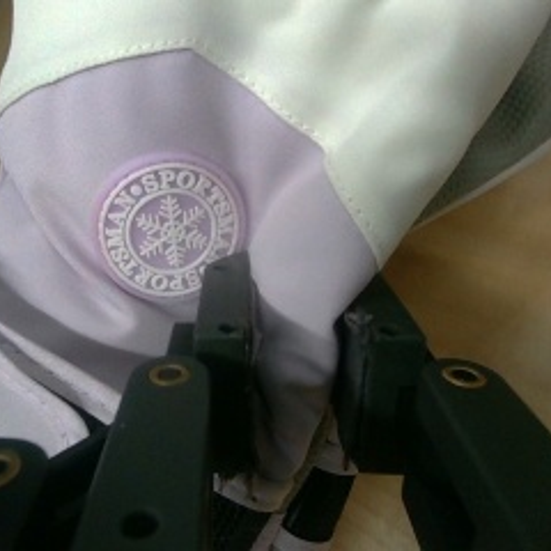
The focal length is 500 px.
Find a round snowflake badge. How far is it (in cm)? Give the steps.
Pixel: (171, 228)
Endpoints: (118, 276), (217, 177)
Size in pixels = √((217 − 118)² + (276 − 177)²) = 140 px
Real size ≈ 2.6 cm
Distance from the camera = focal length × real size / size in pixels = 500 × 2.6 / 140 = 9.3 cm
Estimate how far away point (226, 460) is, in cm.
8.2
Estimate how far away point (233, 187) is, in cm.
9.2
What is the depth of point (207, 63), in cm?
8.5
